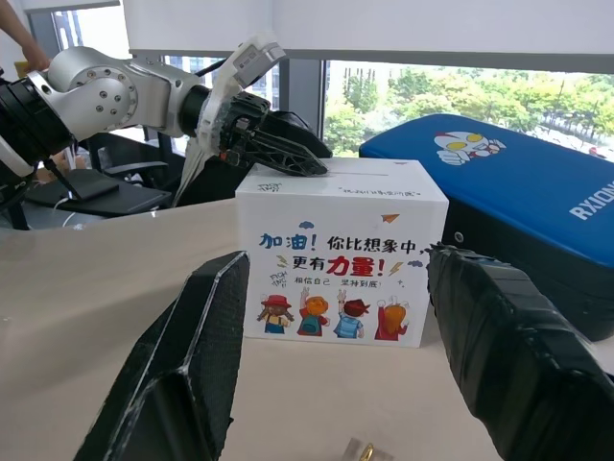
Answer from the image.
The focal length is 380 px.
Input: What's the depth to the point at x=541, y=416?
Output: 61 mm
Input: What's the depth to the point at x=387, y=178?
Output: 333 mm
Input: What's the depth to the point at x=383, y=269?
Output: 310 mm
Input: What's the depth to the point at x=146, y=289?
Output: 414 mm
